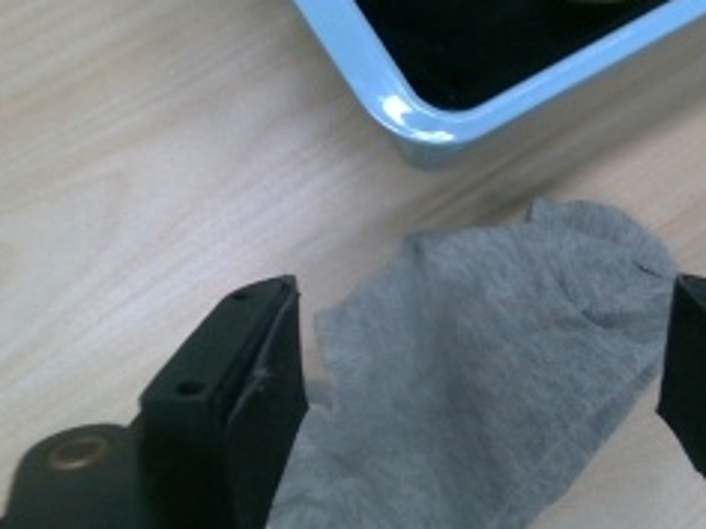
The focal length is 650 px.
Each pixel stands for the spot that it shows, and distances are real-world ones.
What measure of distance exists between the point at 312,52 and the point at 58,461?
6.95 inches

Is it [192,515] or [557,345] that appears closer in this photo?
[192,515]

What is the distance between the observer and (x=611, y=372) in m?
0.20

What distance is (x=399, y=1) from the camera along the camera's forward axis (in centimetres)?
20.7

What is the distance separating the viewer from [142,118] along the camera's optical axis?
217 mm

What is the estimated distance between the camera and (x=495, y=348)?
204 millimetres

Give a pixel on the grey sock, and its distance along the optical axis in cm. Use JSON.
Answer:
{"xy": [492, 384], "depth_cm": 20.3}

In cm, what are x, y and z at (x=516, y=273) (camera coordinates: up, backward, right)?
(-0.3, -20.5, 5.3)

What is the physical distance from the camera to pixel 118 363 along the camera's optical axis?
21.2 cm

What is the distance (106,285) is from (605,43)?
16.3cm

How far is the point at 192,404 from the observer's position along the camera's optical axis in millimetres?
70

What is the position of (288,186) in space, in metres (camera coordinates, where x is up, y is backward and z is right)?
(0.025, -0.215, -0.020)

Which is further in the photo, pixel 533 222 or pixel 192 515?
pixel 533 222

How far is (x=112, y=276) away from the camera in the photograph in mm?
214

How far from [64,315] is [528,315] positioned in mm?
147

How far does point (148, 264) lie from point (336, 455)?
8.6 centimetres

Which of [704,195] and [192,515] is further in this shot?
[704,195]

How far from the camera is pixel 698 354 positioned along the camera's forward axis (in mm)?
86
